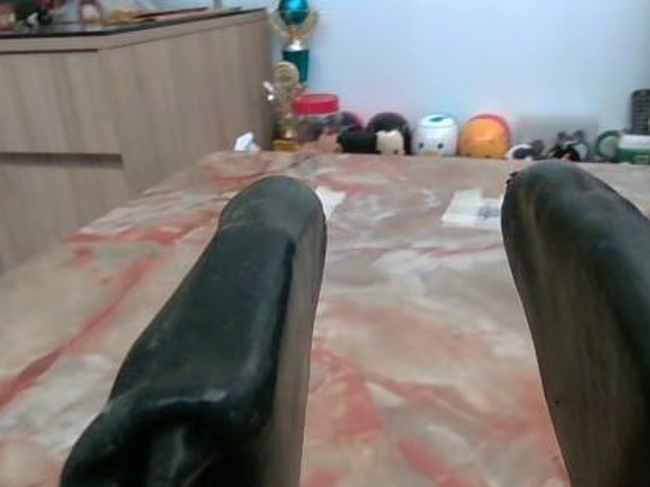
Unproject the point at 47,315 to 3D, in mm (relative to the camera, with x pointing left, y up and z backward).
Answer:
(215, -56, -505)

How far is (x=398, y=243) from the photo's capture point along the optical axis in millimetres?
593

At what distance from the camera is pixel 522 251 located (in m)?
0.095

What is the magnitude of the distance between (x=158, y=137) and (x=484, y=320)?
2.444 ft

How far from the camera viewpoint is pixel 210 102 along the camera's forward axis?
1194 mm

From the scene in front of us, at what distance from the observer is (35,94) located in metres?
0.981

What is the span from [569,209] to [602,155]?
1.313m

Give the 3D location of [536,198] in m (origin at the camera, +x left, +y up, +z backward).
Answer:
(-0.031, 0.007, -0.089)

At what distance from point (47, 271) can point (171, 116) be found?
1.797 feet

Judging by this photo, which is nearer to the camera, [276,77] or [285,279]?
[285,279]

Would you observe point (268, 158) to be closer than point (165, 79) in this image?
Yes

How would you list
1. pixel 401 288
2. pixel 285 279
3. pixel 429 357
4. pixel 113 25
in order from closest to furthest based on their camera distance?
pixel 285 279
pixel 429 357
pixel 401 288
pixel 113 25

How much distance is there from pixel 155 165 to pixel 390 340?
0.712 meters

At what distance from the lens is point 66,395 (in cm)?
40.3

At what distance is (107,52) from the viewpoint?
36.50 inches

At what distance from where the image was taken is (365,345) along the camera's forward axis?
432 mm

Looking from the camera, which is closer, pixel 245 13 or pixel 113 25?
pixel 113 25

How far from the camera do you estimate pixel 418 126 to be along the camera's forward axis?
1.324 meters

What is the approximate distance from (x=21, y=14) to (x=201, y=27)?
286 millimetres

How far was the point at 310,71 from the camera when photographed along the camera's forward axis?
143.6cm

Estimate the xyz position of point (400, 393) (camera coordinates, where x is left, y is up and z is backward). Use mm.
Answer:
(-46, -92, -379)

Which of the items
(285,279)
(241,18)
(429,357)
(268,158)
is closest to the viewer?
(285,279)

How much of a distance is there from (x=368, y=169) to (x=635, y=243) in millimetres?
759
